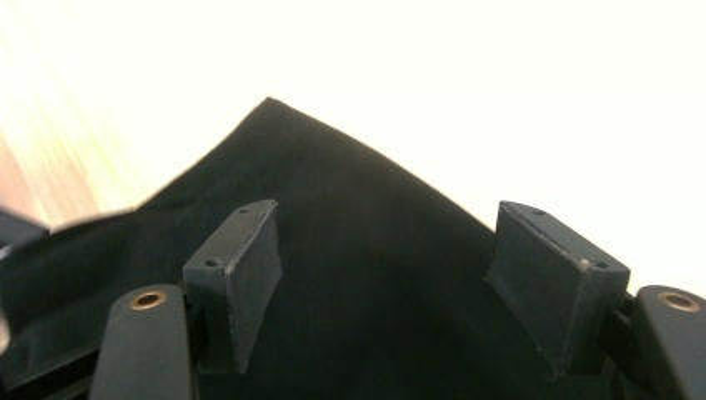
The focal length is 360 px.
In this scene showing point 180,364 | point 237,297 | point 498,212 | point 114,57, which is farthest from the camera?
point 114,57

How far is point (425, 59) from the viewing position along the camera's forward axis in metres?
0.232

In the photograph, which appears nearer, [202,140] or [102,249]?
[102,249]

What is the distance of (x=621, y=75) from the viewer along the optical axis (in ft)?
0.714

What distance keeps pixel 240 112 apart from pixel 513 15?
0.649 ft

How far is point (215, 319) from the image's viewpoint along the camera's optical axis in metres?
0.071

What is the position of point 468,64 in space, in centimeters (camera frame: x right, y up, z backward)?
(7.4, 8.7, -22.8)

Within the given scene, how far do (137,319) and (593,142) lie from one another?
219mm

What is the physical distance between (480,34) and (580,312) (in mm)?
221

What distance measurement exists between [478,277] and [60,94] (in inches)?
10.87

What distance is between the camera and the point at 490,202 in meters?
0.177

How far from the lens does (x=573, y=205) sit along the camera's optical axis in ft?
0.572

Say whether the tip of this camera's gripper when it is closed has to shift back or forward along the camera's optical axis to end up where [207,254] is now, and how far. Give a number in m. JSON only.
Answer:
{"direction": "back", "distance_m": 0.037}

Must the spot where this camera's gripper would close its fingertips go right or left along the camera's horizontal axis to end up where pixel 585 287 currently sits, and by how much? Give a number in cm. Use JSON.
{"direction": "right", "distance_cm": 3.6}

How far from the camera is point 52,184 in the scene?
0.198 meters

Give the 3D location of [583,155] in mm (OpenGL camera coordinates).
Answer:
(122, 24, -189)

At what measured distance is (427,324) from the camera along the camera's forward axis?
0.142m

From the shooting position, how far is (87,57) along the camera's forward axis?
0.250 metres

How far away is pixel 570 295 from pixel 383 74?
0.184 meters

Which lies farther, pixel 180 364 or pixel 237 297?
pixel 237 297

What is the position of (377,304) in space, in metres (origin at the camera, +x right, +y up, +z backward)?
(0.011, -0.043, -0.151)

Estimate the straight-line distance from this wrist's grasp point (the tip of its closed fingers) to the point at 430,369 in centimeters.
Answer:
5.9

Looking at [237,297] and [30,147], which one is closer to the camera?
[237,297]

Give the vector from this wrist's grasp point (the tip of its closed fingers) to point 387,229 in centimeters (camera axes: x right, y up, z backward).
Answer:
(0.8, -0.5, -5.7)

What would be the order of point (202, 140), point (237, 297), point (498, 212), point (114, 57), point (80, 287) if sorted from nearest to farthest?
point (237, 297)
point (498, 212)
point (80, 287)
point (202, 140)
point (114, 57)

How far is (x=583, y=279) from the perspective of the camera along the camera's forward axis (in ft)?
0.227
